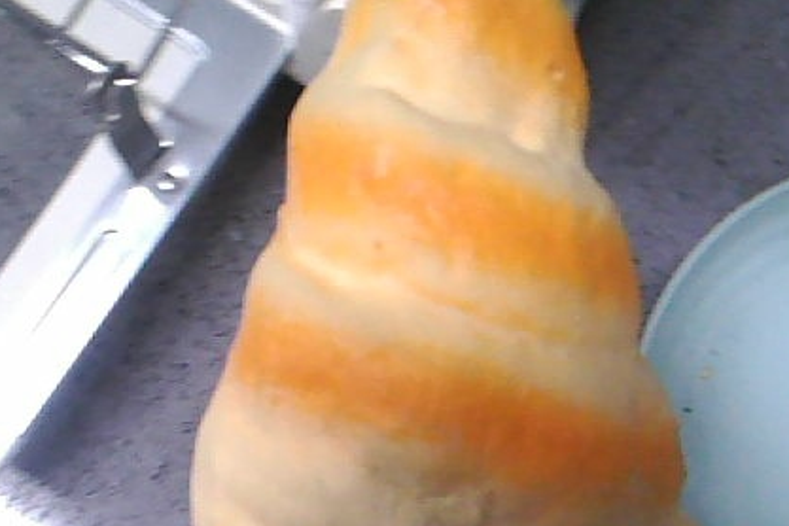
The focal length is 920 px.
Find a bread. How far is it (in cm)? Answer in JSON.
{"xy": [439, 386], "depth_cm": 11.1}
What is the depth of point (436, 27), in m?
0.126
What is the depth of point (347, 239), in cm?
12.1
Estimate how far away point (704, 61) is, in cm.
33.9
